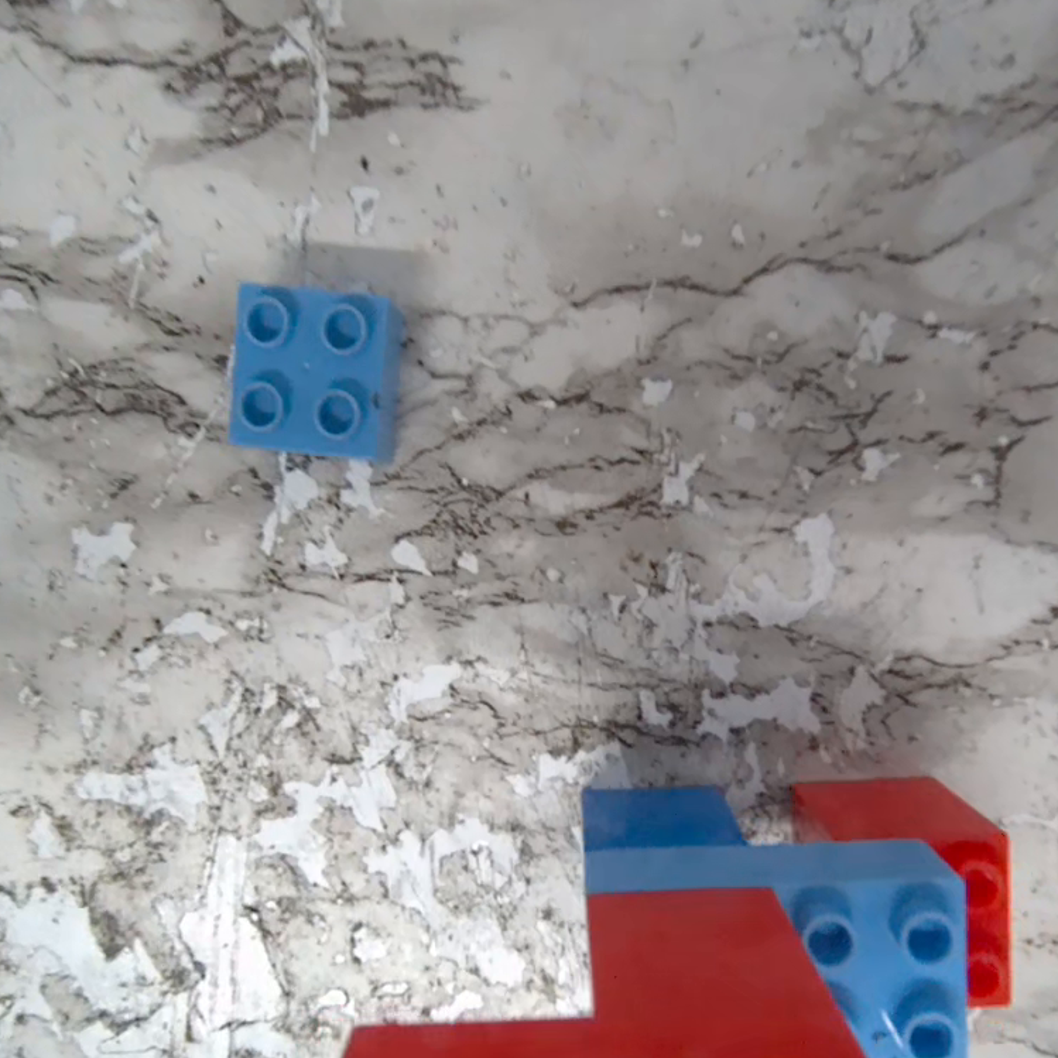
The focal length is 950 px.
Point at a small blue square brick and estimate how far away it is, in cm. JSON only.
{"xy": [315, 341], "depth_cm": 19.8}
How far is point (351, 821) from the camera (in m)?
0.226
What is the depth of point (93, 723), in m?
0.228
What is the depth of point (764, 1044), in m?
0.118
